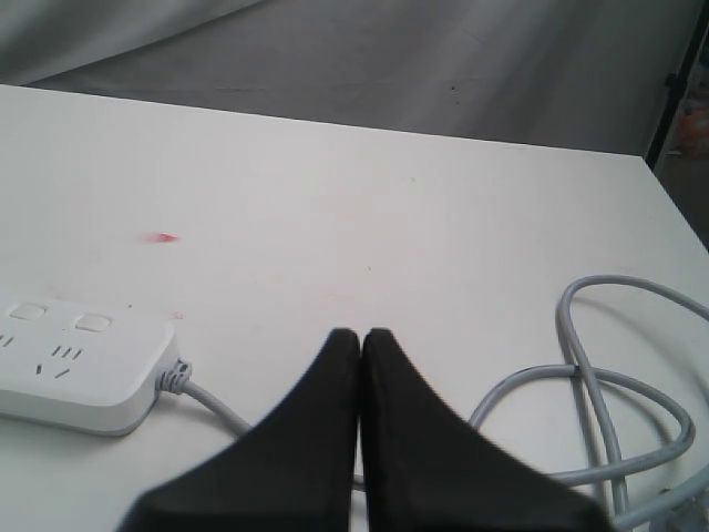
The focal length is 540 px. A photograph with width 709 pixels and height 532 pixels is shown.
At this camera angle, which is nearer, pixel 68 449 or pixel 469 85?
pixel 68 449

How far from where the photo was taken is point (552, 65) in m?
1.134

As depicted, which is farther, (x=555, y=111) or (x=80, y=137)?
(x=555, y=111)

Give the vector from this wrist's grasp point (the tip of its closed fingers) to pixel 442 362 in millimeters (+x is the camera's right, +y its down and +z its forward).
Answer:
(59, 45, 247)

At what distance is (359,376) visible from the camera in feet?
0.324

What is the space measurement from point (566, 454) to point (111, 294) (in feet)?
1.050

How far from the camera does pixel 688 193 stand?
84.41 inches

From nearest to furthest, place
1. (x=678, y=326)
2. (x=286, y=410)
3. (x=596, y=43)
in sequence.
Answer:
(x=286, y=410)
(x=678, y=326)
(x=596, y=43)

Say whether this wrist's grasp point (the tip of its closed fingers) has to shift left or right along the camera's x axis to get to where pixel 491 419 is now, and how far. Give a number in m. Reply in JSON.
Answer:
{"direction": "right", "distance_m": 0.083}

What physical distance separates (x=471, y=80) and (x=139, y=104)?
721mm

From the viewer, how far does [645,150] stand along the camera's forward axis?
1223 mm

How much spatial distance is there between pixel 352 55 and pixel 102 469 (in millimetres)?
1005

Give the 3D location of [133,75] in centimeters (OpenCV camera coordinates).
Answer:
(-48.0, -37.2, 120.8)

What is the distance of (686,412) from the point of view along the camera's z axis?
0.337 m

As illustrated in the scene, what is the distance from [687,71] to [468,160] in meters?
0.761

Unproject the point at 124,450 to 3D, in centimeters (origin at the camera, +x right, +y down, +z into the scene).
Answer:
(-12.3, 11.0, 29.7)

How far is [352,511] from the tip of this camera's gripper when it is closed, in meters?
0.189

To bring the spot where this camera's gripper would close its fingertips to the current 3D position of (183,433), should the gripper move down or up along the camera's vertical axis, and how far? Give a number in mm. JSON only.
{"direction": "down", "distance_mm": 72}

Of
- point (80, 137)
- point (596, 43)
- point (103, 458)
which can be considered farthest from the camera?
point (596, 43)

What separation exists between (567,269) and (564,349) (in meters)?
0.100

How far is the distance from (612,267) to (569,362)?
13.5 centimetres

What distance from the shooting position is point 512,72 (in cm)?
114.5

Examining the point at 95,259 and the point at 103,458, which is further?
the point at 95,259

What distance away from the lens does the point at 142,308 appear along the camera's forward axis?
1.276 ft

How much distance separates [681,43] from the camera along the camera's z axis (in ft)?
3.588

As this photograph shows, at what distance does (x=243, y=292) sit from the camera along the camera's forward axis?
16.19 inches

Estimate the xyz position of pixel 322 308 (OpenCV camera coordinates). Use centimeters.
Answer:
(-2.2, 4.6, 40.2)
